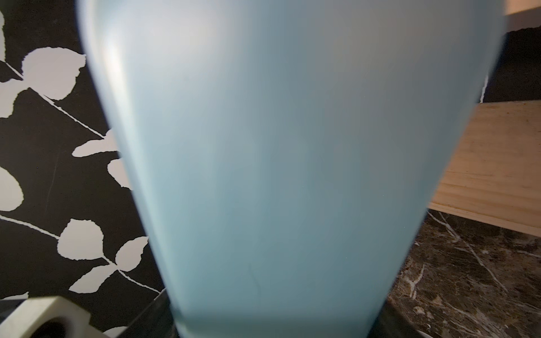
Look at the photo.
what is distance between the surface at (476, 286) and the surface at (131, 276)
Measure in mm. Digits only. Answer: 749
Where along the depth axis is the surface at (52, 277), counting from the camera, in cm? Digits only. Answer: 40.6
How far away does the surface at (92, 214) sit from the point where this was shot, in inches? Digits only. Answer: 16.9
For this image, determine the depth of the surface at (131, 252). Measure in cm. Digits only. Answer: 49.1
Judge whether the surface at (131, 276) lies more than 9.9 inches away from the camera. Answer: yes
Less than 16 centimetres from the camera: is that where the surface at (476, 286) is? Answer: no
